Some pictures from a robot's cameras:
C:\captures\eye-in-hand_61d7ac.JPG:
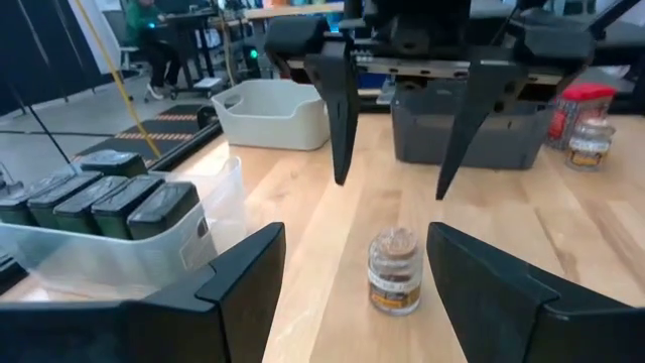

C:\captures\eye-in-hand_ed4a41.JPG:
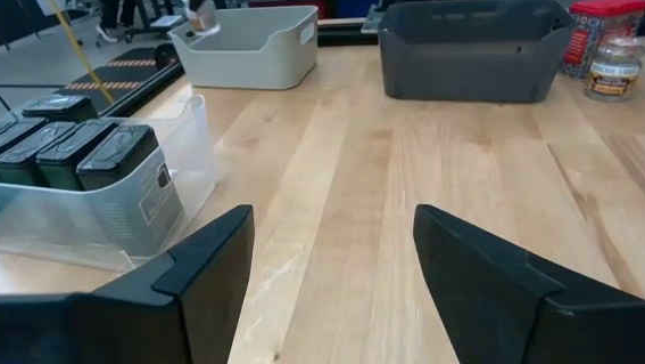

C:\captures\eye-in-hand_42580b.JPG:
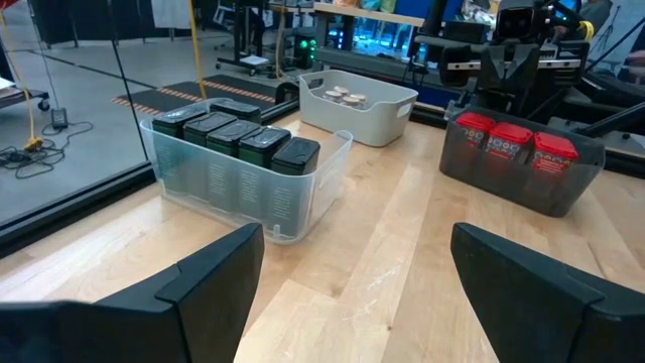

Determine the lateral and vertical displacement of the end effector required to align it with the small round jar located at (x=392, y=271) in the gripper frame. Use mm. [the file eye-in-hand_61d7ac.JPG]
Right 37 millimetres / down 81 millimetres.
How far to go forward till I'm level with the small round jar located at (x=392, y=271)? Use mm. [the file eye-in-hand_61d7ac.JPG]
Approx. 99 millimetres.
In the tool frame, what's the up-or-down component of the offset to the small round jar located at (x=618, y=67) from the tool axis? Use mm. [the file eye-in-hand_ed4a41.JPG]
Up 19 millimetres.
